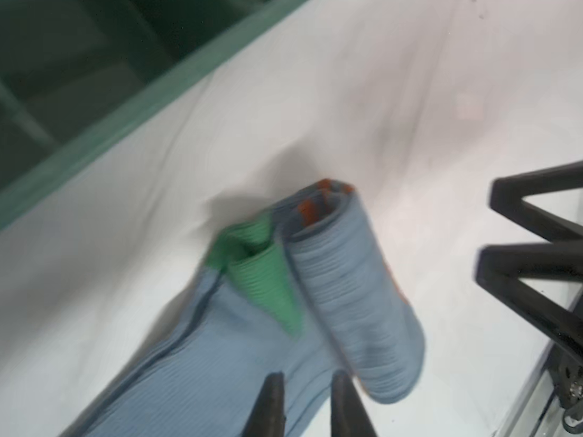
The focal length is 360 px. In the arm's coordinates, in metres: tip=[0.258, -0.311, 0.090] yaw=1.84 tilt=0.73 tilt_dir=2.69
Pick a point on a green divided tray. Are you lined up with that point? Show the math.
Green divided tray: pixel (16, 14)
Where the gripper would land if it went straight down: (220, 323)
Error right in the image ≈ -0.076 m
Error up in the image ≈ 0.112 m
Image right, in the arm's axes = (cos(yaw), sin(yaw)) = (cos(1.84), sin(1.84)) = (-0.266, 0.964)
Image up, in the arm's axes = (-sin(yaw), cos(yaw)) = (-0.964, -0.266)
Move = error right · image right + error up · image up = -0.076 · (-0.266, 0.964) + 0.112 · (-0.964, -0.266) = (-0.088, -0.103) m
New position = tip + move = (0.258, -0.311) + (-0.088, -0.103) = (0.170, -0.414) m
Distance to move = √((-0.088)² + (-0.103)²) = 0.135 m
Lined up (within 0.02 m)? 0.135 ≥ 0.02, so no
